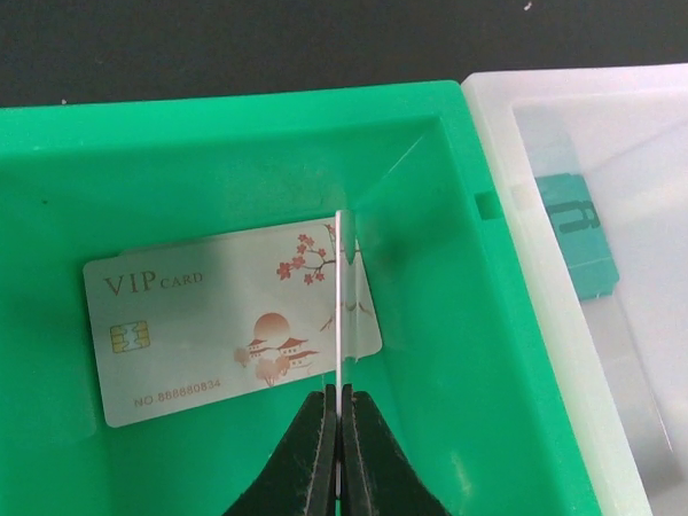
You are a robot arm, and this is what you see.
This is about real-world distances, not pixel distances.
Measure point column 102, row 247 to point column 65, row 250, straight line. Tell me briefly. Close to 1.1 cm.
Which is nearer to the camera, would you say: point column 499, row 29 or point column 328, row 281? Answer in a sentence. Point column 328, row 281 is nearer the lens.
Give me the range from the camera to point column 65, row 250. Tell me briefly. 13.2 cm.
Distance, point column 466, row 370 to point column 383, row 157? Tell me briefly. approx 6.4 cm
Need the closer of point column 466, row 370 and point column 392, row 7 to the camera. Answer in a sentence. That's point column 466, row 370.
